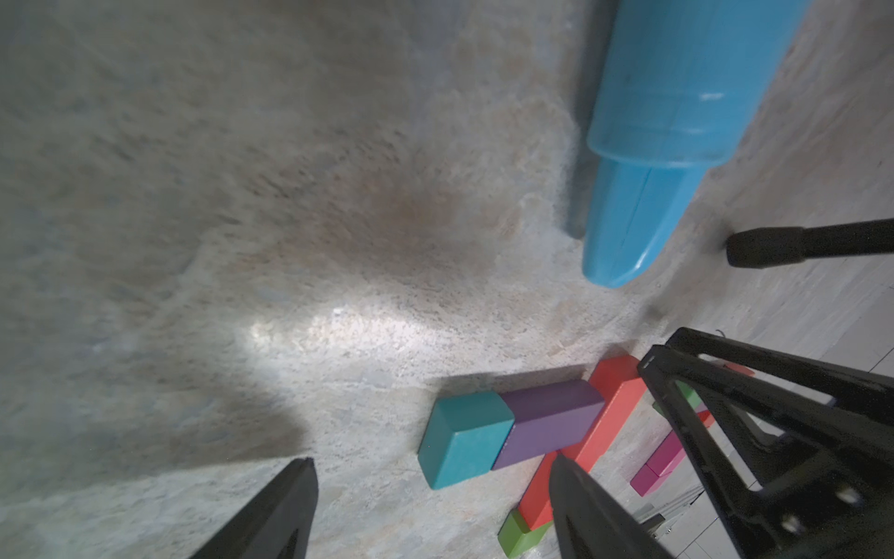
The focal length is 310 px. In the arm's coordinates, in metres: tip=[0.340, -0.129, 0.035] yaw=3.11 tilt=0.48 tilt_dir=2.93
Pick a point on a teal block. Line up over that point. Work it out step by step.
Teal block: at (470, 422)
Going straight down, the gripper lands at: (408, 411)
Gap right in the image ≈ 0.018 m
Gap up in the image ≈ -0.002 m
Image right, in the arm's axes = (cos(yaw), sin(yaw)) = (cos(3.11), sin(3.11)) = (-1.000, 0.032)
Image up, in the arm's axes = (-sin(yaw), cos(yaw)) = (-0.032, -1.000)
Move = gap right × image right + gap up × image up = 0.018 × (-1.000, 0.032) + (-0.002) × (-0.032, -1.000) = (-0.018, 0.003) m
Goal = tip + move = (0.340, -0.129) + (-0.018, 0.003) = (0.322, -0.126) m
Length of the move = √((-0.018)² + 0.003²) = 0.018 m
Lined up already (within 0.02 m)? 0.018 < 0.02, so yes
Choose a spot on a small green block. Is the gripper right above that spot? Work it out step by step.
Small green block: at (517, 536)
Going straight down, the gripper lands at: (408, 411)
Gap right in the image ≈ 0.066 m
Gap up in the image ≈ -0.143 m
Image right, in the arm's axes = (cos(yaw), sin(yaw)) = (cos(3.11), sin(3.11)) = (-1.000, 0.032)
Image up, in the arm's axes = (-sin(yaw), cos(yaw)) = (-0.032, -1.000)
Move = gap right × image right + gap up × image up = 0.066 × (-1.000, 0.032) + (-0.143) × (-0.032, -1.000) = (-0.061, 0.145) m
Goal = tip + move = (0.340, -0.129) + (-0.061, 0.145) = (0.279, 0.016) m
Length of the move = √((-0.061)² + 0.145²) = 0.157 m
Lined up (within 0.02 m)? 0.157 ≥ 0.02, so no
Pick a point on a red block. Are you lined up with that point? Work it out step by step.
Red block: at (616, 379)
Going straight down, the gripper lands at: (408, 411)
Gap right in the image ≈ 0.103 m
Gap up in the image ≈ -0.023 m (as if seen from straight overhead; perspective puts the point's pixel above the landing spot)
Image right, in the arm's axes = (cos(yaw), sin(yaw)) = (cos(3.11), sin(3.11)) = (-1.000, 0.032)
Image up, in the arm's axes = (-sin(yaw), cos(yaw)) = (-0.032, -1.000)
Move = gap right × image right + gap up × image up = 0.103 × (-1.000, 0.032) + (-0.023) × (-0.032, -1.000) = (-0.102, 0.026) m
Goal = tip + move = (0.340, -0.129) + (-0.102, 0.026) = (0.238, -0.103) m
Length of the move = √((-0.102)² + 0.026²) = 0.105 m
Lined up (within 0.02 m)? 0.105 ≥ 0.02, so no
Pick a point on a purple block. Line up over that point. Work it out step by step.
Purple block: at (557, 410)
Going straight down, the gripper lands at: (408, 411)
Gap right in the image ≈ 0.061 m
Gap up in the image ≈ -0.018 m
Image right, in the arm's axes = (cos(yaw), sin(yaw)) = (cos(3.11), sin(3.11)) = (-1.000, 0.032)
Image up, in the arm's axes = (-sin(yaw), cos(yaw)) = (-0.032, -1.000)
Move = gap right × image right + gap up × image up = 0.061 × (-1.000, 0.032) + (-0.018) × (-0.032, -1.000) = (-0.060, 0.020) m
Goal = tip + move = (0.340, -0.129) + (-0.060, 0.020) = (0.280, -0.109) m
Length of the move = √((-0.060)² + 0.020²) = 0.063 m
Lined up already (within 0.02 m)? 0.063 ≥ 0.02, so no
